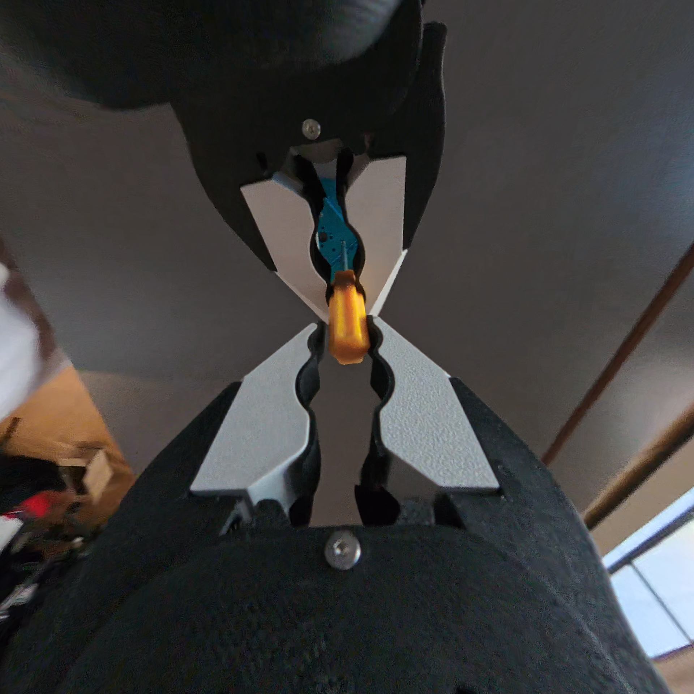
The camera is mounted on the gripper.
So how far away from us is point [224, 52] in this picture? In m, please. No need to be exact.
Close to 0.04 m.

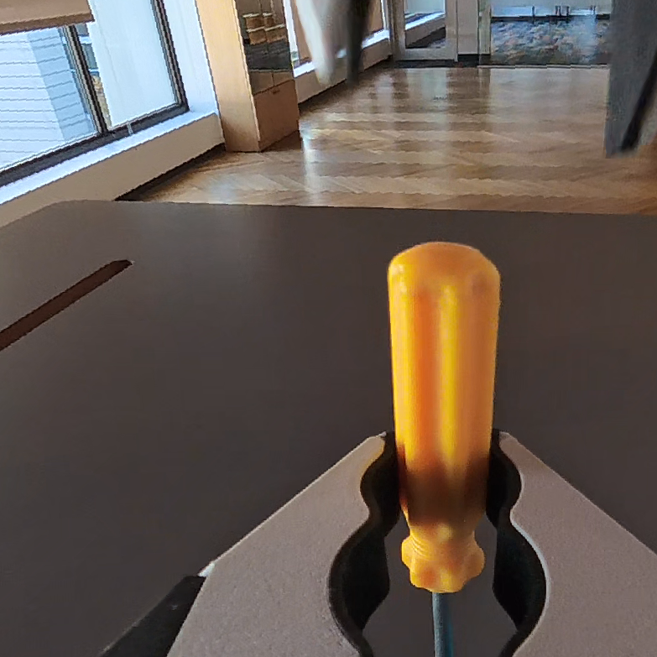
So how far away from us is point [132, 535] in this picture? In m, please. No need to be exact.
Close to 0.29 m.

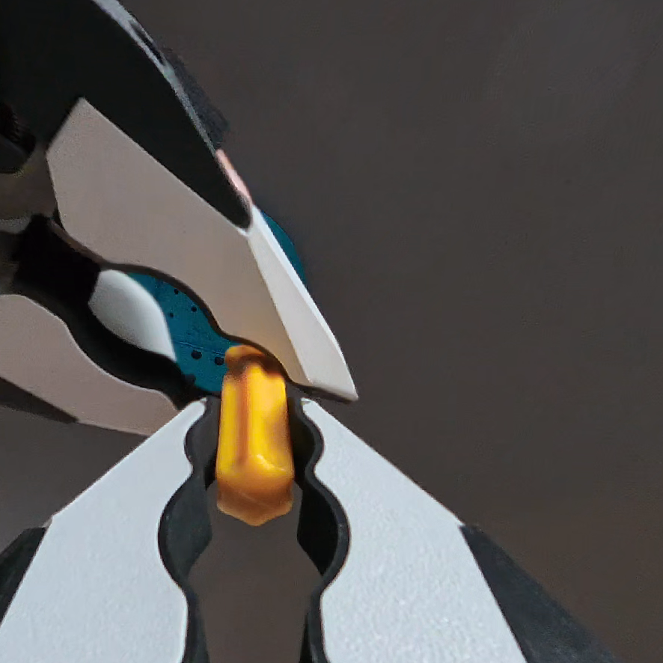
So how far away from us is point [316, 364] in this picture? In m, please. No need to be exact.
Close to 0.16 m.

